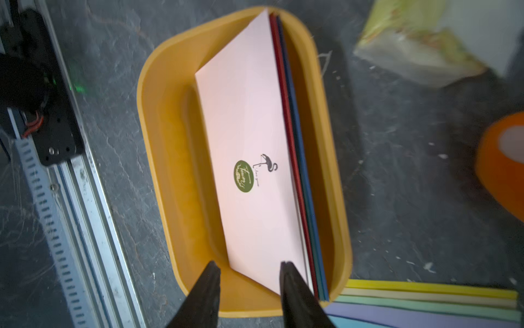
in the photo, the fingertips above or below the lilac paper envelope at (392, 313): above
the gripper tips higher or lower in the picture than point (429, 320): higher
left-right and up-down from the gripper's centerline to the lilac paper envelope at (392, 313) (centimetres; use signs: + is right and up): 15.7, -14.6
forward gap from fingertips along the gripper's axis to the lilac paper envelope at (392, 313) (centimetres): 5.5
